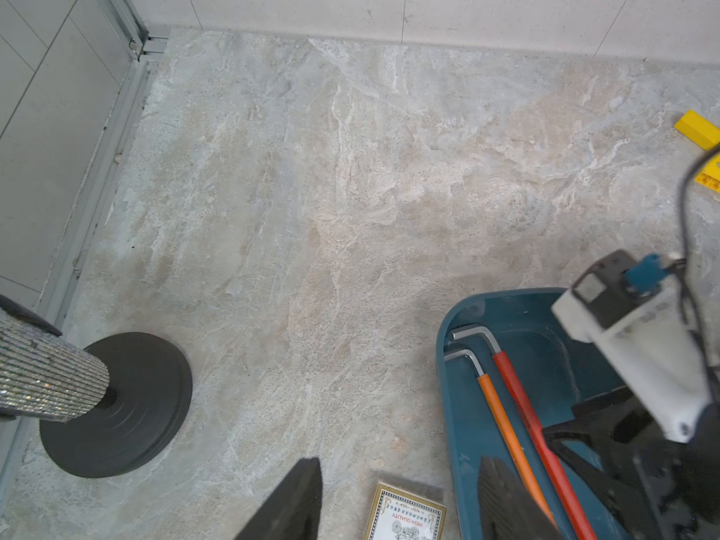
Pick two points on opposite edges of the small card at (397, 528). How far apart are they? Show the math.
Physical size ≈ 5.6 cm
Opposite edges: (369, 521), (439, 539)
Size in pixels = √((439 - 369)² + (539 - 521)²) = 72 px
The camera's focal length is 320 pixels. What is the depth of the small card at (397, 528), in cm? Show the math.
Depth = focal length × physical size / size in pixels = 320 × 5.6 / 72 = 24.9 cm
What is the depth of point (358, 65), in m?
0.46
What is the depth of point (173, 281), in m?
0.33
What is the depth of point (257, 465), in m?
0.27
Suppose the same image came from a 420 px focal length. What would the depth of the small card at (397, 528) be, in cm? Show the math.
Depth = focal length × physical size / size in pixels = 420 × 5.6 / 72 = 32.7 cm
